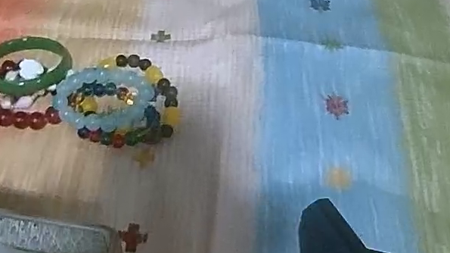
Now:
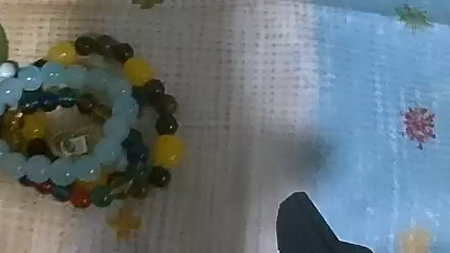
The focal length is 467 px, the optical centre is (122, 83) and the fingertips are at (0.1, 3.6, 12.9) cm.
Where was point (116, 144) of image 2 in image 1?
[140, 112]
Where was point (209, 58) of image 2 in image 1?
[197, 67]
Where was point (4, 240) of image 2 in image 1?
[66, 167]
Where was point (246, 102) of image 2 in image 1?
[220, 91]
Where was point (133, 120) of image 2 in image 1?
[150, 100]
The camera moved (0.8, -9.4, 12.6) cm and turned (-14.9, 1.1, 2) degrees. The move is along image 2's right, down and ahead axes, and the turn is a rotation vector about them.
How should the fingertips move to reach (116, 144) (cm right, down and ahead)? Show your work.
Same point in image 1: (140, 112)
Lens distortion: small
Corrected for the turn = (140, 112) rotated by (14.9, -1.1, -2) degrees = (130, -11)
Disparity in y = -11 - 144 = -155 px
Pixels from centre = -11 - 83 = -94 px
Depth = (focal length * move down - pixels from centre * move ahead) / disparity = (467 * (-9.4) - (-94) * 12.6) / (-155) = (-4389.8 - (-1184.4)) / (-155) = -3205.4 / (-155) = 20.7 cm
Right of the camera = (x - centre x) * depth / focal length = (116 - 122) * 20.7 / 467 = -0.3 cm
Down from the camera = (y - centre y) * depth / focal length = (144 - 83) * 20.7 / 467 = 2.7 cm
From the fingertips = (right, down, depth) - fingertips = (-0.3, 2.7, 20.7) - (0.1, 3.6, 12.9) = (-0.4, -0.9, 7.8) cm
Between the fingers? no
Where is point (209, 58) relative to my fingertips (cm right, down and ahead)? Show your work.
Same point in image 1: (197, 67)
Lens distortion: small
Corrected for the turn = (197, 67) rotated by (14.9, -1.1, -2) degrees = (188, -61)
Disparity in y = -61 - 58 = -119 px
Pixels from centre = -61 - 83 = -144 px
Depth = (focal length * move down - pixels from centre * move ahead) / disparity = (467 * (-9.4) - (-144) * 12.6) / (-119) = (-4389.8 - (-1814.4)) / (-119) = -2575.4 / (-119) = 21.6 cm
Right of the camera = (x - centre x) * depth / focal length = (209 - 122) * 21.6 / 467 = 4.0 cm
Down from the camera = (y - centre y) * depth / focal length = (58 - 83) * 21.6 / 467 = -1.2 cm
From the fingertips = (right, down, depth) - fingertips = (4.0, -1.2, 21.6) - (0.1, 3.6, 12.9) = (3.9, -4.8, 8.7) cm
Between the fingers? no
